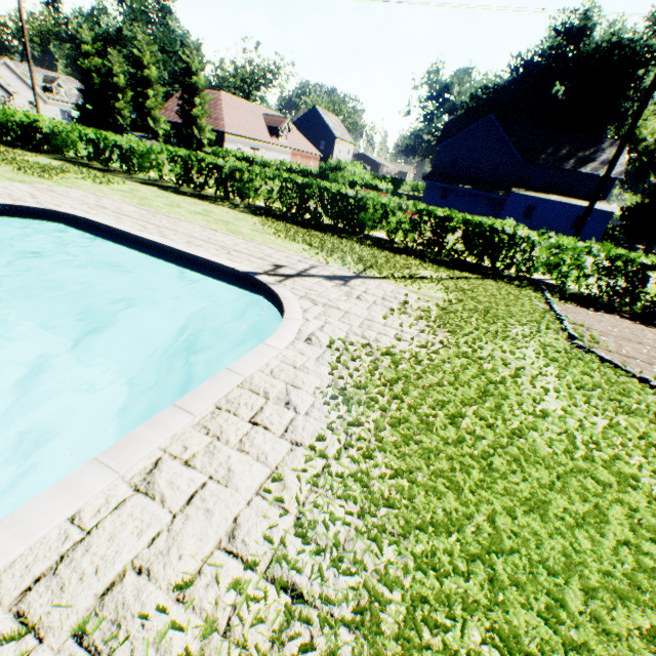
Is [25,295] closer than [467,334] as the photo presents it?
No

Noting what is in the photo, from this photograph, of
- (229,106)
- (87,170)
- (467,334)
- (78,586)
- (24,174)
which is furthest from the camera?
(229,106)

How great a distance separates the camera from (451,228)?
13.1 m

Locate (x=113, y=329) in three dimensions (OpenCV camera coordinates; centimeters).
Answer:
(-646, 5, 987)

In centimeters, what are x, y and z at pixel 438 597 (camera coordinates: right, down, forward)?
(75, 184, 225)

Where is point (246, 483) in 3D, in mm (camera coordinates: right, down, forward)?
(-705, 1344, 2838)

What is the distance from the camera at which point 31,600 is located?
192 cm

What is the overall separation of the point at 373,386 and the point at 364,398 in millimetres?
258

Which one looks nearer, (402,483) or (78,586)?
(78,586)

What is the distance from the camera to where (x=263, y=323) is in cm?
753

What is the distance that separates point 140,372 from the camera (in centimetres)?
830

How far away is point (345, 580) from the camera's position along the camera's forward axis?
2264mm

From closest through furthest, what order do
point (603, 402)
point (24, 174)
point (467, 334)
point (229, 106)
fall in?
point (603, 402), point (467, 334), point (24, 174), point (229, 106)

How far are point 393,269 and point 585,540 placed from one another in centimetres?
803

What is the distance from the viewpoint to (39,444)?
5891 mm

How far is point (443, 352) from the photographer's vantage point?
5754 millimetres

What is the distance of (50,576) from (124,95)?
1985 inches

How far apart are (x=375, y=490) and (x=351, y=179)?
102 feet

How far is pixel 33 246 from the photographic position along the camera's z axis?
9477 mm

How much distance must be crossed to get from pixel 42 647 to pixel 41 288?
11386mm

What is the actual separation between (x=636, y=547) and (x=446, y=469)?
5.54ft

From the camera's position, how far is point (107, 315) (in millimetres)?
10211

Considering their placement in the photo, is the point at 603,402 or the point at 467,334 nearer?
the point at 603,402
